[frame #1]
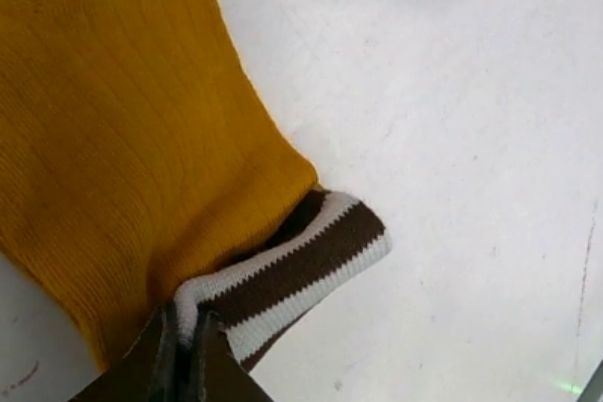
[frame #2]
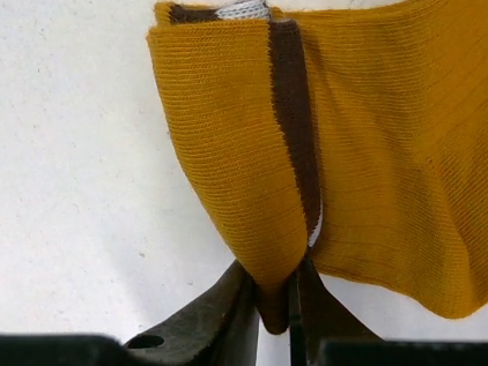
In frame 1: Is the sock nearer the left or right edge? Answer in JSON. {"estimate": "left"}
